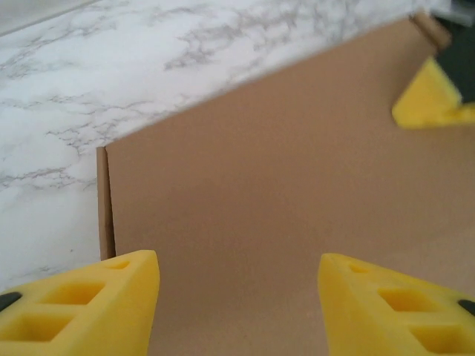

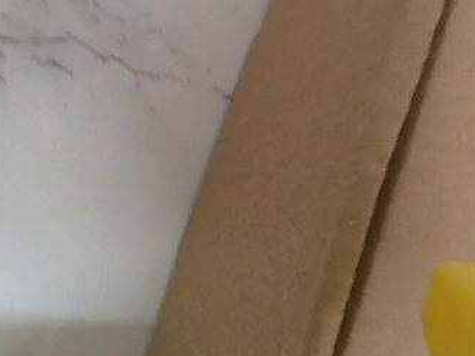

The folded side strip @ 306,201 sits 0.028 m from the gripper's fingertips.
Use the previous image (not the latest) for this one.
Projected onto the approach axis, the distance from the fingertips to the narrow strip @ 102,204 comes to 0.128 m.
